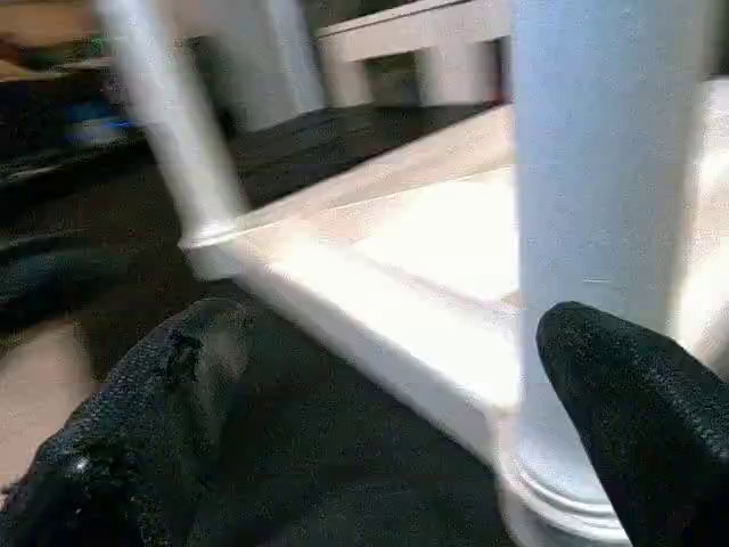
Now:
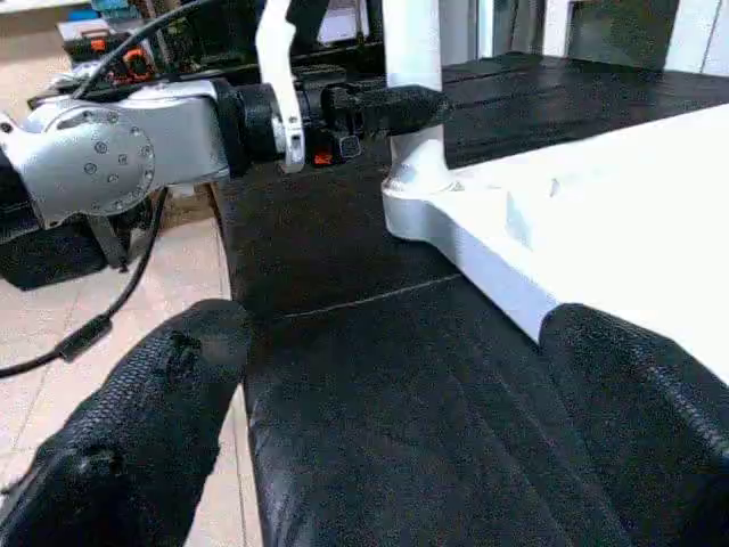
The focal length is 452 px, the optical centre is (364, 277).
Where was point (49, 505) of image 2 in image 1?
on the gripper
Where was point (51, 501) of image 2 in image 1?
on the gripper
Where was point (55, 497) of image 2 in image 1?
on the gripper
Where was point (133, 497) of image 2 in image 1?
on the gripper
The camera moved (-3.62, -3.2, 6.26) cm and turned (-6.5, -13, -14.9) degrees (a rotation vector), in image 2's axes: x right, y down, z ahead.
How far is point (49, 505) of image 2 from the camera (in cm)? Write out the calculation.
Same point in image 1: it moves with the camera, so can't triangulate
Estimated depth ≈ 5.7 cm
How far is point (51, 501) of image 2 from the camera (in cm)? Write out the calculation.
Same point in image 1: it moves with the camera, so can't triangulate
Estimated depth ≈ 5.7 cm
